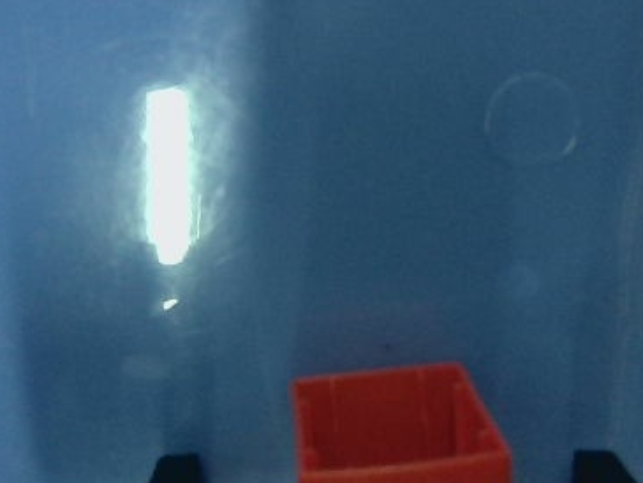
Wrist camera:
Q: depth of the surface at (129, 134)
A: 13.3 centimetres.
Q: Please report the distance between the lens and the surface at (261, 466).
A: 15.2 centimetres.
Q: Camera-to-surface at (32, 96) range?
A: 13.0 centimetres.
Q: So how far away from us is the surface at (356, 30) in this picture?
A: 13.1 centimetres.
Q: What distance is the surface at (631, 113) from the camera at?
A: 13.8 centimetres.
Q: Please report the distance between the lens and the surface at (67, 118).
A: 13.2 centimetres.
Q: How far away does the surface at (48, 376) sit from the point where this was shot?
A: 14.4 centimetres.
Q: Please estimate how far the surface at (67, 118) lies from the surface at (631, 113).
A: 9.4 centimetres.
